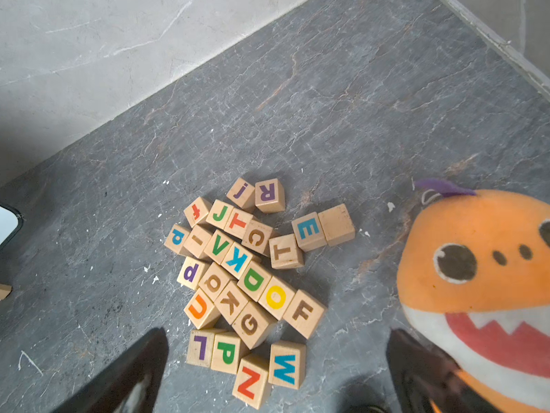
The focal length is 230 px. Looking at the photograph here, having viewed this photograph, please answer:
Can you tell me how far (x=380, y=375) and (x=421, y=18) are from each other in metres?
0.422

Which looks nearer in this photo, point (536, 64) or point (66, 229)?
point (536, 64)

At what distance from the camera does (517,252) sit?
5.23 inches

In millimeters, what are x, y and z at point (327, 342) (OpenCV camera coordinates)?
(53, 127, 230)

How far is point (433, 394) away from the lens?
0.252ft

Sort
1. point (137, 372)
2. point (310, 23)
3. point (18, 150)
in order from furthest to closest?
point (18, 150), point (310, 23), point (137, 372)

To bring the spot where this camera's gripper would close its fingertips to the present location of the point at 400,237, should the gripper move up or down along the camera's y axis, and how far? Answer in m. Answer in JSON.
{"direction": "up", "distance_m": 0.020}

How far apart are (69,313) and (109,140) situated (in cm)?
29.6

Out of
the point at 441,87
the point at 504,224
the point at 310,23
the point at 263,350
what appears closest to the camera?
the point at 504,224

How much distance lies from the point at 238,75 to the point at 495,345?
442mm

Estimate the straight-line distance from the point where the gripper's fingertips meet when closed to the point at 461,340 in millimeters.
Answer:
132

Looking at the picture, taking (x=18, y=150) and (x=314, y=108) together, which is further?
(x=18, y=150)

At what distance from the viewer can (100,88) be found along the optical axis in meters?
0.464

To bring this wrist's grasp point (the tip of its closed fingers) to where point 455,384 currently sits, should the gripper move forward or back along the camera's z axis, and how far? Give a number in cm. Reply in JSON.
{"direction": "back", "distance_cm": 2.7}

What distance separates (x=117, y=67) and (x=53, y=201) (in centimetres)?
27.5

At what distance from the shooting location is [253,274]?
0.248m

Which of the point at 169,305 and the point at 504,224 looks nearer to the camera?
the point at 504,224

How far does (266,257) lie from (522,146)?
0.291 m

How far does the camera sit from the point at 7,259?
45.4 cm

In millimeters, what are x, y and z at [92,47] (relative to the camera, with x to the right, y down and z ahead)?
(-316, -257, 407)

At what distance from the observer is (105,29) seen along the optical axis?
392 millimetres

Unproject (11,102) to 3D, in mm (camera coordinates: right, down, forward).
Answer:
(-492, -182, 441)

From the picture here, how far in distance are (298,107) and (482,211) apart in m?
0.258

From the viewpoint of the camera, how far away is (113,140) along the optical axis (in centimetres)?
46.5

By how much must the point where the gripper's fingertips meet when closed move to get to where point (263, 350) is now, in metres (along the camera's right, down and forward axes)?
(-0.015, 0.092, 0.152)

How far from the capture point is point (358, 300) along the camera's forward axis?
0.234 meters

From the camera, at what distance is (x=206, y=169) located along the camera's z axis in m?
0.361
